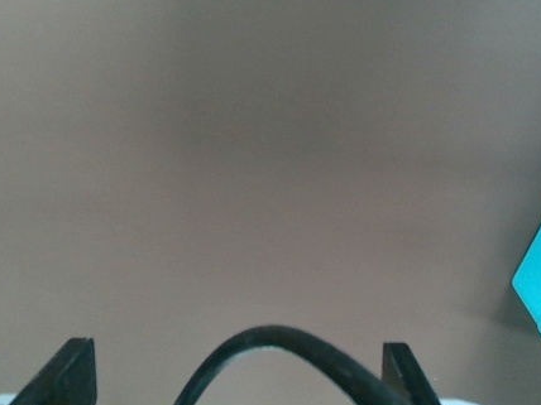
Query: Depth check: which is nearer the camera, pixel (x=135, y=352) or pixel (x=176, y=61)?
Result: Pixel (x=176, y=61)
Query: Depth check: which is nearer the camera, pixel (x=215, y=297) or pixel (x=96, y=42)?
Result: Pixel (x=96, y=42)
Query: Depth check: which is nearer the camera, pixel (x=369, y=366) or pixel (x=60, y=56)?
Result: Pixel (x=60, y=56)
